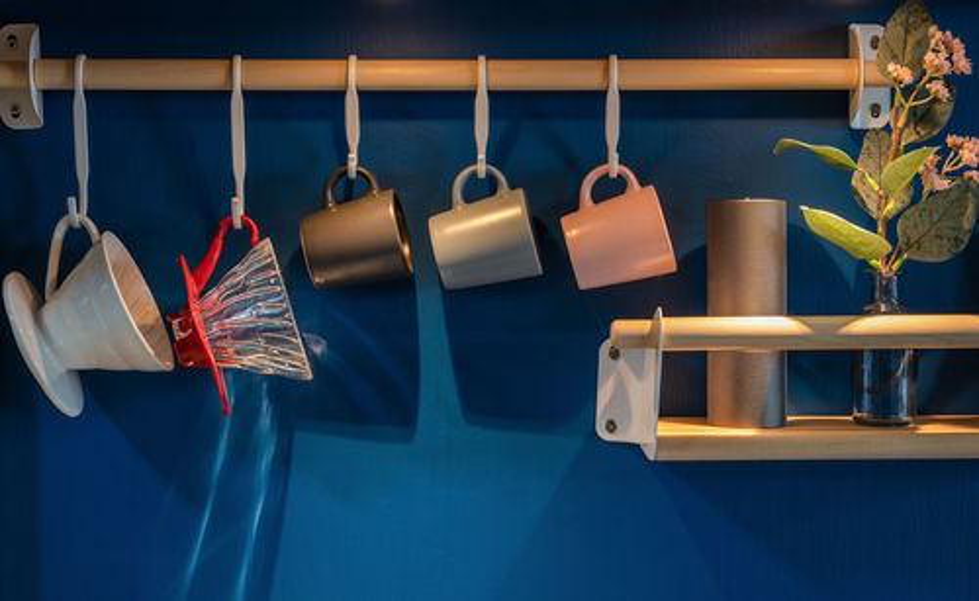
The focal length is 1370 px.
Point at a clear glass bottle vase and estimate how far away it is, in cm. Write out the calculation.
Pixel: (885, 367)
Opposite edges: (876, 271), (885, 423)
Apparent size = √((885 - 876)² + (423 - 271)²) = 152 px
Actual size ≈ 11.6 cm
Depth = focal length × actual size / apparent size = 1370 × 11.6 / 152 = 104.6 cm
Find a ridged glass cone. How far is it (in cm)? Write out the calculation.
Pixel: (255, 320)
Opposite edges: (239, 263), (271, 372)
Apparent size = √((271 - 239)² + (372 - 263)²) = 114 px
Actual size ≈ 8.8 cm
Depth = focal length × actual size / apparent size = 1370 × 8.8 / 114 = 105.8 cm
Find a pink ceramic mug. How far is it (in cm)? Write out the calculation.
Pixel: (617, 235)
Opposite edges: (607, 165), (625, 280)
Apparent size = √((625 - 607)² + (280 - 165)²) = 116 px
Actual size ≈ 8.9 cm
Depth = focal length × actual size / apparent size = 1370 × 8.9 / 116 = 105.1 cm
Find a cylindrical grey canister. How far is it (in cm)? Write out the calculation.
Pixel: (746, 296)
Opposite edges: (746, 198), (746, 427)
Apparent size = 427 - 198 = 229 px
Actual size ≈ 17.6 cm
Depth = focal length × actual size / apparent size = 1370 × 17.6 / 229 = 105.3 cm
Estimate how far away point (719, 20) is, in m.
1.11
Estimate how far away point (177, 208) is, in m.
1.11
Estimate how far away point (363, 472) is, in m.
1.11
